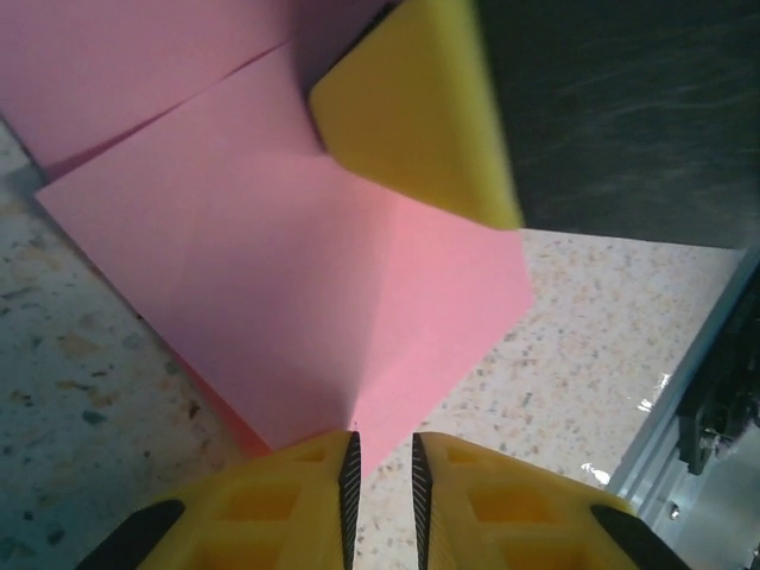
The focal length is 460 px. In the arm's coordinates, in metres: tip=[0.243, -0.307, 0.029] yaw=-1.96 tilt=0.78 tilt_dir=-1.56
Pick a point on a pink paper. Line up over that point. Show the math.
Pink paper: pixel (330, 302)
Where the gripper would land: (341, 426)
Gap right in the image ~ -0.002 m
Gap up in the image ~ 0.029 m
Image right, in the arm's axes = (cos(yaw), sin(yaw)) = (cos(-1.96), sin(-1.96)) = (-0.379, -0.925)
Image up, in the arm's axes = (-sin(yaw), cos(yaw)) = (0.925, -0.379)
Move = gap right * image right + gap up * image up = -0.002 * (-0.379, -0.925) + 0.029 * (0.925, -0.379) = (0.028, -0.009) m
Goal = tip + move = (0.243, -0.307) + (0.028, -0.009) = (0.271, -0.316) m
Distance to move = sqrt(0.028**2 + (-0.009)**2) = 0.029 m
Lined up already (within 0.02 m)? 0.029 >= 0.02, so no
